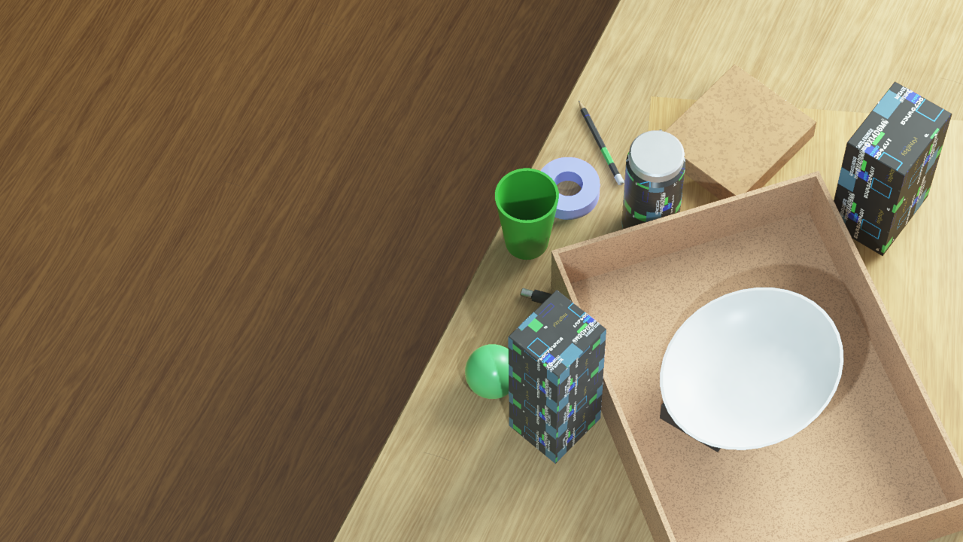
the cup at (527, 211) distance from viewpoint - 2.44 m.
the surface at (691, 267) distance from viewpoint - 2.43 m.
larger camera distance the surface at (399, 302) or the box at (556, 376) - The surface at (399, 302).
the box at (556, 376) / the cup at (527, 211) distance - 0.33 m.
